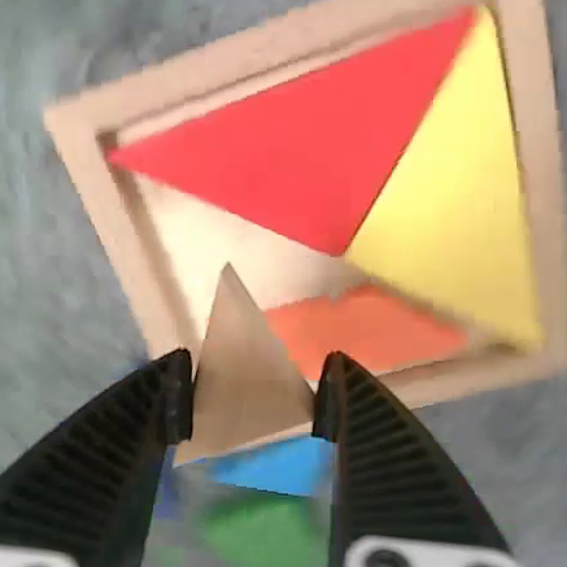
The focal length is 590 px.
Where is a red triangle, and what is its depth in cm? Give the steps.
Pixel: (299, 156)
Opposite edges: (290, 82), (352, 236)
Apparent size = √((352 − 290)² + (236 − 82)²) = 166 px
Physical size ≈ 4.7 cm
Depth = focal length × physical size ÷ apparent size = 590 × 4.7 ÷ 166 = 16.7 cm
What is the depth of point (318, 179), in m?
0.164
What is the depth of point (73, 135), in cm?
15.7
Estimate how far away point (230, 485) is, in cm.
21.8
